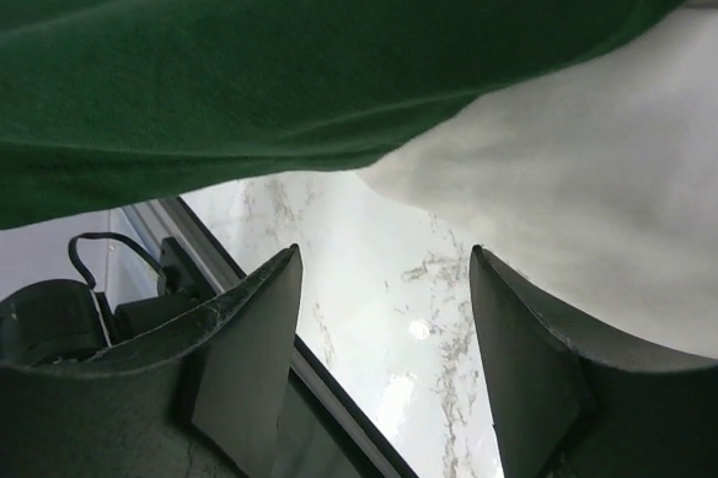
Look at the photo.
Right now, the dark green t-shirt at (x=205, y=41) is 3.1 in from the gripper tips.
